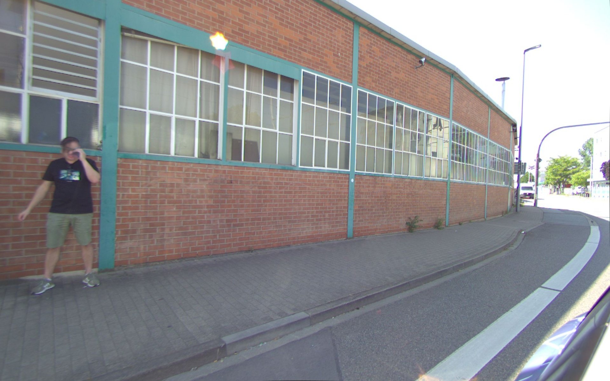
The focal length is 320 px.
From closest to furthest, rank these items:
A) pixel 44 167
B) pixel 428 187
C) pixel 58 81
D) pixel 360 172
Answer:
pixel 44 167 → pixel 58 81 → pixel 360 172 → pixel 428 187

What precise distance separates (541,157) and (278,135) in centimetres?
2806

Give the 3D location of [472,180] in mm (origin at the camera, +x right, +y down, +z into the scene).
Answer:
(6768, -233, 12468)

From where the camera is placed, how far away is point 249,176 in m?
5.76

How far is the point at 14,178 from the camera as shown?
12.2ft

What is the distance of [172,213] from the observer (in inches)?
192

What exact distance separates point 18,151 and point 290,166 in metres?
4.07

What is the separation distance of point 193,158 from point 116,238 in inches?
61.9

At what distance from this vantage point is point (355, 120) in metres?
8.70

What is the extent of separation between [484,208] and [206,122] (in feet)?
43.2

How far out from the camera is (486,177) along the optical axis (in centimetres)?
1407

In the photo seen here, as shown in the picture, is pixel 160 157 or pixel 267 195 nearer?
pixel 160 157

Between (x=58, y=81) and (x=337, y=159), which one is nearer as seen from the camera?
(x=58, y=81)

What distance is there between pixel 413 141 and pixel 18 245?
10117 millimetres

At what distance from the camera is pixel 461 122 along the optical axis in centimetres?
1136

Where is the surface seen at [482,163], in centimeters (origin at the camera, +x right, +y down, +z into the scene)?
(836, -105, 1452)

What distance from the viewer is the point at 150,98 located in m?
4.91

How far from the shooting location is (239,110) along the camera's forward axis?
590 centimetres

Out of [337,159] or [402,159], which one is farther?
[402,159]

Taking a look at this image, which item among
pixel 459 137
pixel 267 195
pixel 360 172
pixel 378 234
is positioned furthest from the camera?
pixel 459 137

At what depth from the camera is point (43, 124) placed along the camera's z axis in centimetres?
436

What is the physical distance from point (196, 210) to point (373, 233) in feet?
15.4

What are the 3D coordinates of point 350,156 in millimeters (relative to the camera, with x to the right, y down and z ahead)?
(1182, -689, 7451)
